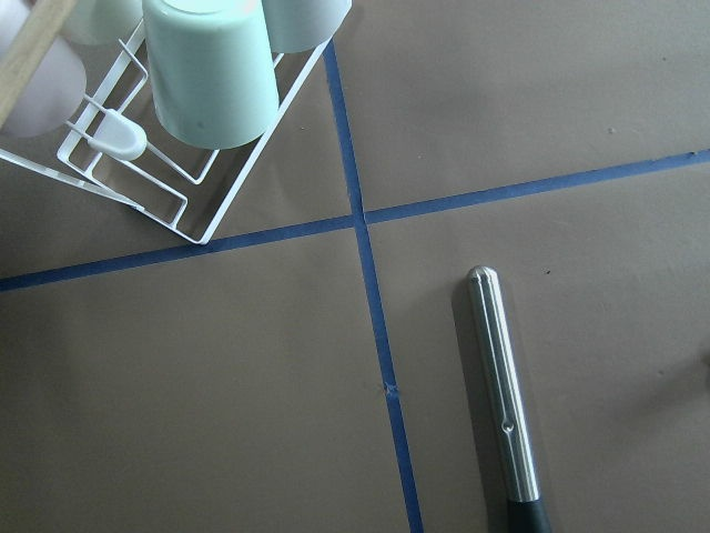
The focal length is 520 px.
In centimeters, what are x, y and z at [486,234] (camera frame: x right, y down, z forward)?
(10.2, -2.7, 40.1)

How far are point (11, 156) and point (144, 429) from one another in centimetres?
22.6

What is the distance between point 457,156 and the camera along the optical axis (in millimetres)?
403

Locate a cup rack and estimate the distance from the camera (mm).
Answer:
[225, 202], 399 mm

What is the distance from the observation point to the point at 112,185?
404 millimetres

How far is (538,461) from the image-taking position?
39.5 centimetres

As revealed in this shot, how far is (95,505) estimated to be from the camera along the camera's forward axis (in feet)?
1.30

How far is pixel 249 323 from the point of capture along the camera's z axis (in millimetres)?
400

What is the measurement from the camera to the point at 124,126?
247mm

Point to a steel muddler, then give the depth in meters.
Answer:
(505, 389), 0.379 meters

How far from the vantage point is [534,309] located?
15.70 inches

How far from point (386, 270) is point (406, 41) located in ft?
0.59

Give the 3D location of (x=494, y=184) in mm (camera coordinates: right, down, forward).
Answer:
(108, -66, 402)

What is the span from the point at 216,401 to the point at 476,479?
208 millimetres

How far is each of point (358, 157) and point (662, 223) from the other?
0.793 feet

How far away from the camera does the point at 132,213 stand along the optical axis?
0.40m
